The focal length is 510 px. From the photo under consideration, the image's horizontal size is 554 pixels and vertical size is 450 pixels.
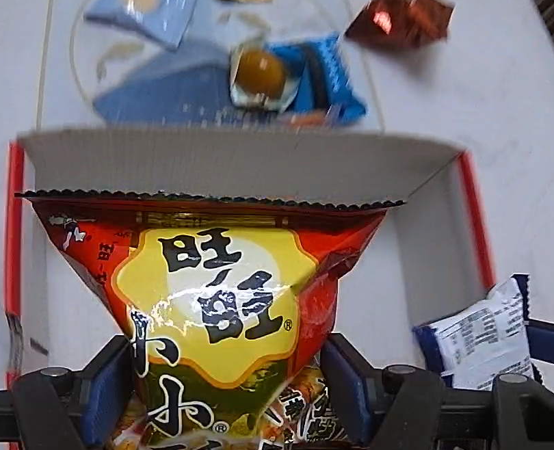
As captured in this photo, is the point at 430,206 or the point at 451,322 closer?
the point at 451,322

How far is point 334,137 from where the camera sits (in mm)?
300

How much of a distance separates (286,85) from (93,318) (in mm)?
237

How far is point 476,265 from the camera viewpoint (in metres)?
0.310

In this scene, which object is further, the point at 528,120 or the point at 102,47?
the point at 528,120

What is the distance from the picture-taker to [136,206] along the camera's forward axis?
0.413 feet

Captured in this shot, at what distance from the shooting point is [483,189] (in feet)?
1.508

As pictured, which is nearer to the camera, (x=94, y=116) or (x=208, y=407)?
(x=208, y=407)

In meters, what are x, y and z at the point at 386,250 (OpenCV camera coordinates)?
(0.088, 0.020, 0.405)

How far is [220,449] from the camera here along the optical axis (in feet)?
0.400

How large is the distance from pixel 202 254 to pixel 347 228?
39 mm

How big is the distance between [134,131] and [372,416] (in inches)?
8.21

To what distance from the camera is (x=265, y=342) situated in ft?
0.392

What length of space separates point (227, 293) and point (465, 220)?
244mm

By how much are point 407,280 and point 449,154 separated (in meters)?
0.113

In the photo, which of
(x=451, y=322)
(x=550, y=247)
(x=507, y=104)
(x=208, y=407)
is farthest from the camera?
(x=507, y=104)

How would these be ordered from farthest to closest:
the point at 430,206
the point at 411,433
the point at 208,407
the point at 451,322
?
1. the point at 430,206
2. the point at 451,322
3. the point at 208,407
4. the point at 411,433

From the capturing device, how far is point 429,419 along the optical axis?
0.083 m

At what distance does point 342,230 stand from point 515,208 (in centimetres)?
39.5

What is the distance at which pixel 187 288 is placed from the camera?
0.120 meters

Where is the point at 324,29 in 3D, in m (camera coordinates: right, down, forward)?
(0.048, -0.188, 0.469)

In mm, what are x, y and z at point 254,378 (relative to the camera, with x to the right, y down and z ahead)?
(-5, 37, 119)

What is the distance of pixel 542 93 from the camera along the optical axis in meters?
0.538
